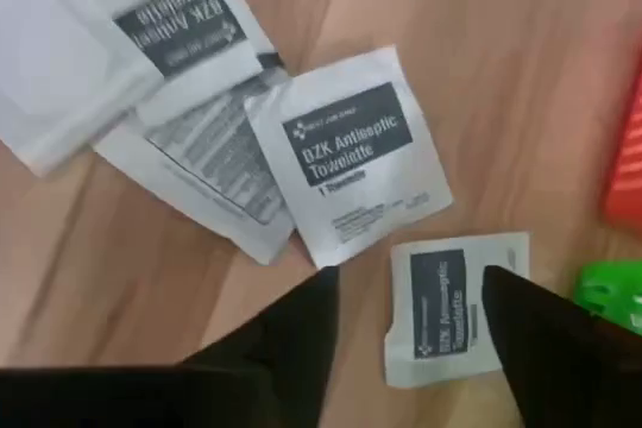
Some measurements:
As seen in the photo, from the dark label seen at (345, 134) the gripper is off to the right.
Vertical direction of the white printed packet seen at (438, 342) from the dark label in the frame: down
